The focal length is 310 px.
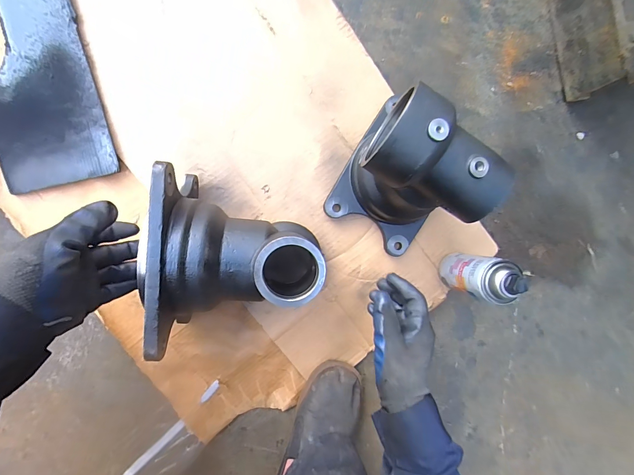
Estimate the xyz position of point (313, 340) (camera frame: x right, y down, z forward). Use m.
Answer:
(-0.005, 0.168, 0.506)

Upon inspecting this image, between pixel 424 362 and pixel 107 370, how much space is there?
0.45 meters

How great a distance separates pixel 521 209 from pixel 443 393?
36.1 cm

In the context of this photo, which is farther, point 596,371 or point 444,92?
point 596,371

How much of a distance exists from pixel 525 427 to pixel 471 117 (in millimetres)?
577

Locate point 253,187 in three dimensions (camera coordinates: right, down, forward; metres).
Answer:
(-0.095, -0.075, 0.478)

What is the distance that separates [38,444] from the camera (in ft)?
1.52

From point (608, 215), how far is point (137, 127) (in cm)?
83.3

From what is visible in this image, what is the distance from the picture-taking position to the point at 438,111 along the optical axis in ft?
0.98

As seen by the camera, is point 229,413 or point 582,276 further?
point 582,276

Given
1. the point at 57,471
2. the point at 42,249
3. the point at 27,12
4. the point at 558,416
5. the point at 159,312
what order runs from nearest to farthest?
the point at 42,249, the point at 159,312, the point at 27,12, the point at 57,471, the point at 558,416

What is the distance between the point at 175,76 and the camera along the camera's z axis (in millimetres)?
463

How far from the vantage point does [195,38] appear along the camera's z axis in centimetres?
46.1

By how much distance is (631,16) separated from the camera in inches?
18.07

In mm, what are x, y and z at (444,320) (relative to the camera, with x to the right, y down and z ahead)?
(224, 147, 539)

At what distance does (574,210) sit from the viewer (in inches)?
22.81

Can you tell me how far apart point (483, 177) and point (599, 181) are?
461 millimetres

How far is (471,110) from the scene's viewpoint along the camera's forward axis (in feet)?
1.75

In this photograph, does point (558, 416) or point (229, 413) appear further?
point (558, 416)

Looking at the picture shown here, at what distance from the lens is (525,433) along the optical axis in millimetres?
568

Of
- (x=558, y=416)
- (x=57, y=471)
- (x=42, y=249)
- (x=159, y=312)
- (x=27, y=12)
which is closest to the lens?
(x=42, y=249)

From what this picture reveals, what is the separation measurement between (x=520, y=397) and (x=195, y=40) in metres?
0.81

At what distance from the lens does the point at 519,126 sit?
55.1 centimetres
